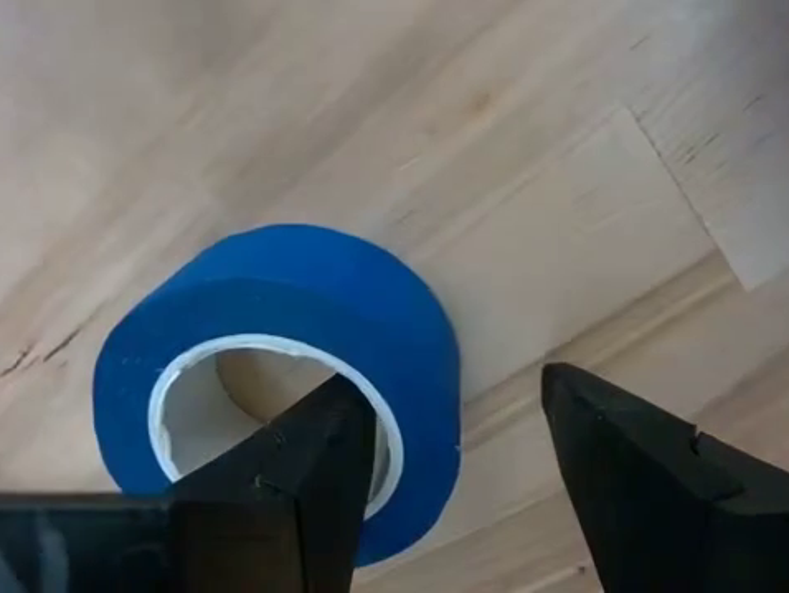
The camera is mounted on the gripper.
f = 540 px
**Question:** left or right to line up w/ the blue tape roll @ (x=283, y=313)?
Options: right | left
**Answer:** left

